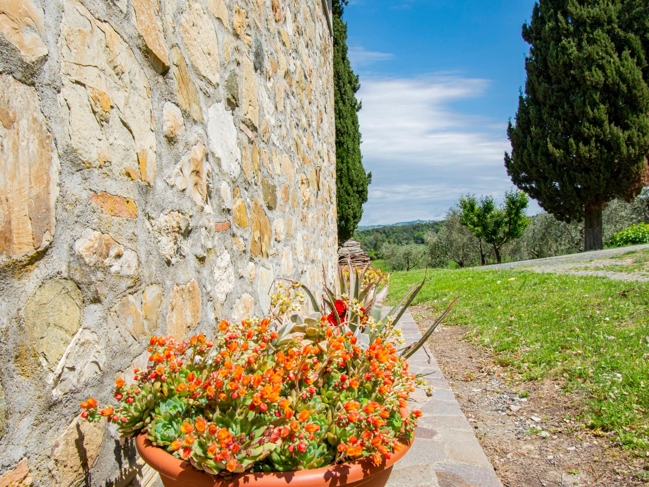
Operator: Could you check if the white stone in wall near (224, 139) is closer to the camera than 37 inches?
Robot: nope
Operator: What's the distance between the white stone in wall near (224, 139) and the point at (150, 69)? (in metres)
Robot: 0.351 metres
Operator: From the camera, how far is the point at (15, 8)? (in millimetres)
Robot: 764 millimetres
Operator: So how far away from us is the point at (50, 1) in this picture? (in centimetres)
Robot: 82.5 centimetres
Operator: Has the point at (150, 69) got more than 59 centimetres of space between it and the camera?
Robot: yep
